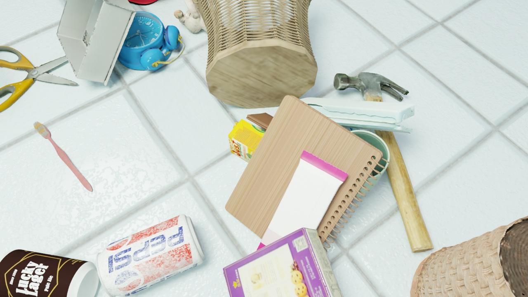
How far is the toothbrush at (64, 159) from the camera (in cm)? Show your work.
Edges: (35, 122), (92, 189)
Actual span parallel to the image plane ≈ 15.6 cm
Span in the image = √((92 - 35)² + (189 - 122)²) = 88 px
Focal length ≈ 380 px
Depth = focal length · actual span / span in the image = 380 · 15.6 / 88 = 67.4 cm
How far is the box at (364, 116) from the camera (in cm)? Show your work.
Edges: (300, 99), (414, 109)
Actual span parallel to the image plane ≈ 18.5 cm
Span in the image = √((414 - 300)² + (109 - 99)²) = 114 px
Depth = focal length · actual span / span in the image = 380 · 18.5 / 114 = 61.7 cm
